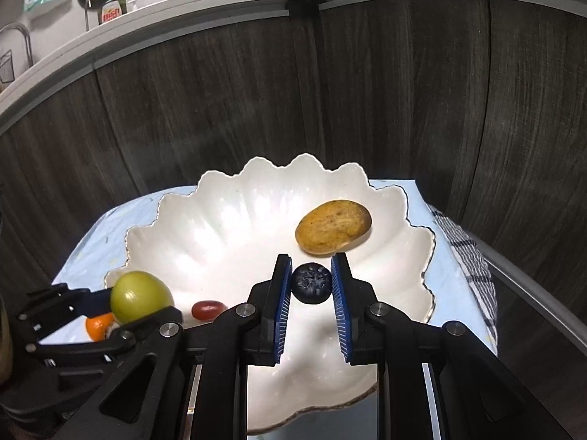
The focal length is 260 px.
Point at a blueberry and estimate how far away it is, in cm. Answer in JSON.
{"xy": [312, 282], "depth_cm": 10.4}
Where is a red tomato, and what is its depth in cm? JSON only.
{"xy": [208, 309], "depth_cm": 19.5}
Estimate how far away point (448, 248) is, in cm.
23.3
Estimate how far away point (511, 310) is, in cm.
25.7
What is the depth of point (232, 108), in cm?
47.1
